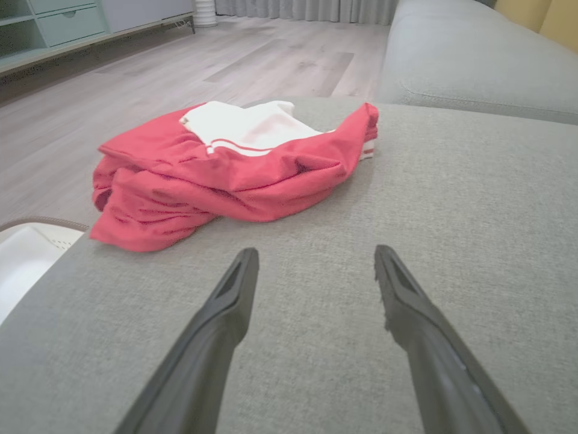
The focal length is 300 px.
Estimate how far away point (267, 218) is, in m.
0.21
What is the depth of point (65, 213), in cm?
78.7
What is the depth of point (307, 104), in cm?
40.0
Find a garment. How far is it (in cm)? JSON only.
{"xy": [169, 184], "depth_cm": 19.5}
